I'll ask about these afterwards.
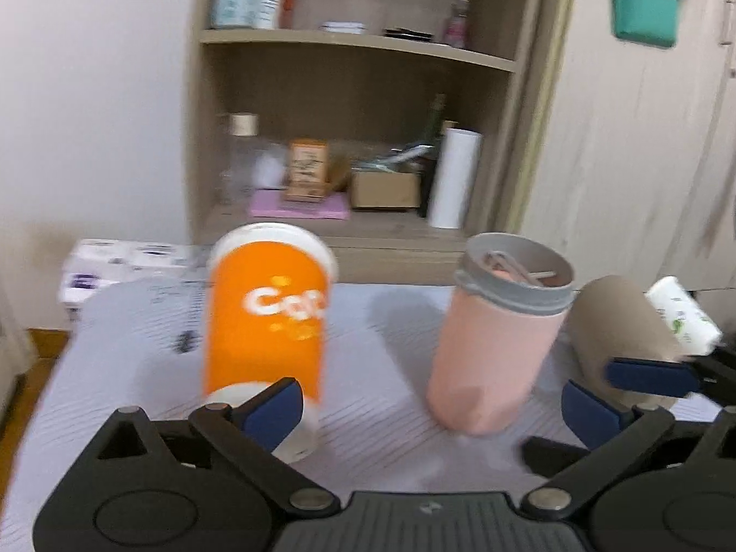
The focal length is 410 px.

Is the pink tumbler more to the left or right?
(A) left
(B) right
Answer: B
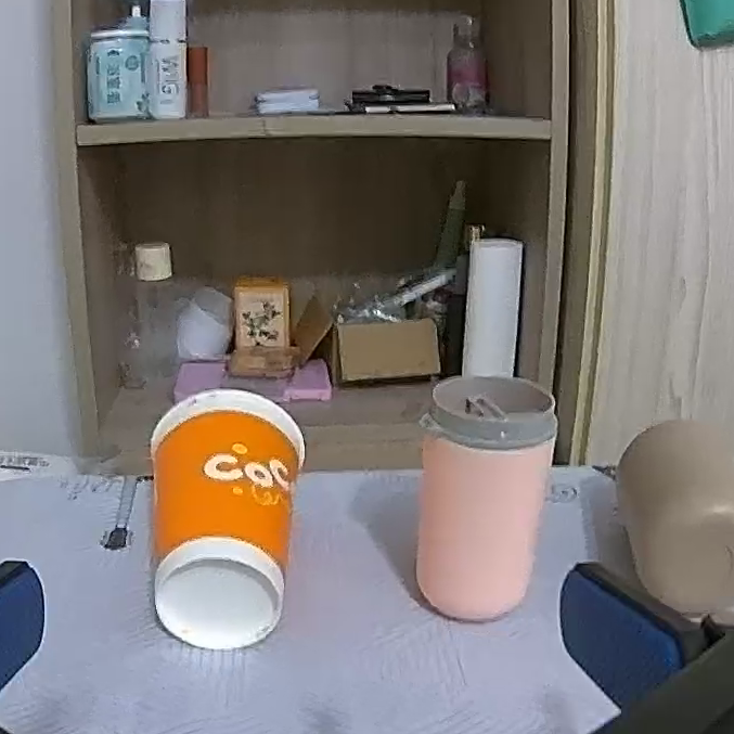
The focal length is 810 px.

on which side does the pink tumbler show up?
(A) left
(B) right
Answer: B
